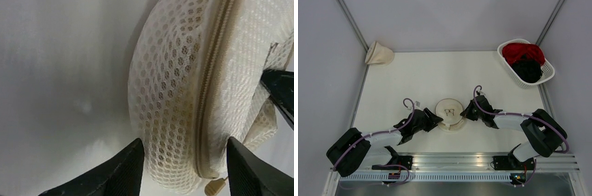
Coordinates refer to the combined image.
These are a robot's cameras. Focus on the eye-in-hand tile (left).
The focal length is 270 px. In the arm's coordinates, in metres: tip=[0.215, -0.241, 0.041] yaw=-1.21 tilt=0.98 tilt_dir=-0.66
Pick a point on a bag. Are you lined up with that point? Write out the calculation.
Bag: pixel (176, 81)
Where the gripper would land if lowered vertically: (183, 143)
Offset right in the image ≈ -0.013 m
Offset up in the image ≈ 0.041 m
Image right, in the arm's axes = (cos(yaw), sin(yaw)) = (cos(-1.21), sin(-1.21)) = (0.353, -0.936)
Image up, in the arm's axes = (-sin(yaw), cos(yaw)) = (0.936, 0.353)
Move = offset right × image right + offset up × image up = -0.013 × (0.353, -0.936) + 0.041 × (0.936, 0.353) = (0.034, 0.027) m
Target = tip + move = (0.215, -0.241) + (0.034, 0.027) = (0.249, -0.214) m
Distance to move = √(0.034² + 0.027²) = 0.043 m
Lined up (within 0.02 m)? 0.043 ≥ 0.02, so no
